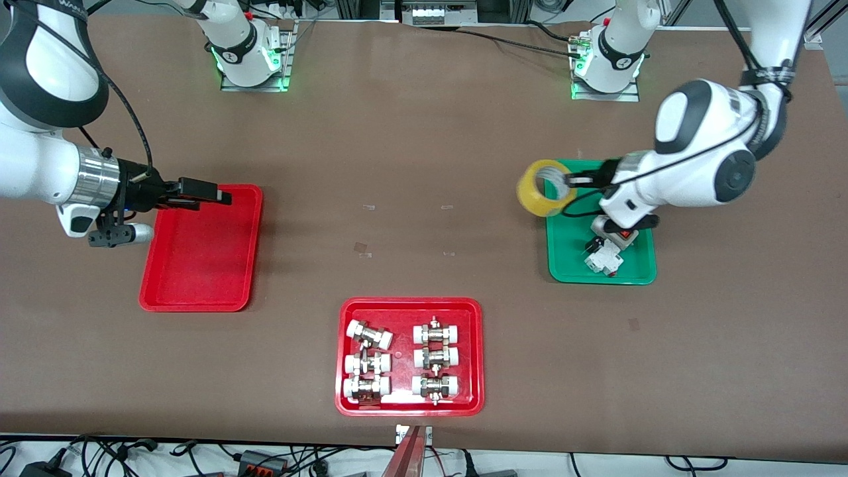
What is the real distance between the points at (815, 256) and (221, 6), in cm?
160.9
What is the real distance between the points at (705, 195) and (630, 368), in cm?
58.1
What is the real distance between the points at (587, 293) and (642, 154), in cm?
47.8
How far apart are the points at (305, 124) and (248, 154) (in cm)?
17.8
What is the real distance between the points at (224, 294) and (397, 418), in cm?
51.9
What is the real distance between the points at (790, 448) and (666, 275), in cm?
44.6
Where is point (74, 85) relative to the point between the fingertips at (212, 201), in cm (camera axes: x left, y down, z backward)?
1.3, -10.7, 29.1
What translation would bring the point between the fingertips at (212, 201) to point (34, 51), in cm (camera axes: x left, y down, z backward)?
3.6, -13.5, 31.6
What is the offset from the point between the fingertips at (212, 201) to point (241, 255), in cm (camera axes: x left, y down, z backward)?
8.2, 10.9, -31.9
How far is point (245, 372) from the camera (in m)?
1.009
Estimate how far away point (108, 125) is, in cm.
123.2
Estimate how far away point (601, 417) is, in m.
0.978
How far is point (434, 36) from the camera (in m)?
1.317
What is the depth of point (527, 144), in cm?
120.9
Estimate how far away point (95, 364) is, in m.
1.014
